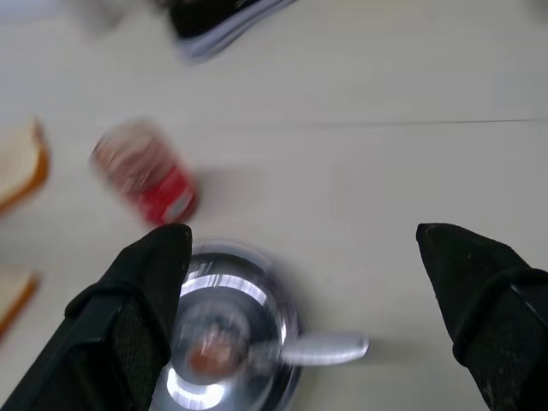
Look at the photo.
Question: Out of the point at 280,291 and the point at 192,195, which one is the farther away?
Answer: the point at 192,195

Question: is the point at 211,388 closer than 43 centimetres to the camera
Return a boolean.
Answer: true

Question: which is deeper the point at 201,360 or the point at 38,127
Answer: the point at 38,127

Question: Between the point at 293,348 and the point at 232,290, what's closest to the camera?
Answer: the point at 293,348

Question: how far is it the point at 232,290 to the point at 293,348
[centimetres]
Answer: about 7.0 centimetres

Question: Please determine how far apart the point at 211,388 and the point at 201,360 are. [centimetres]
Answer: about 1.9 centimetres

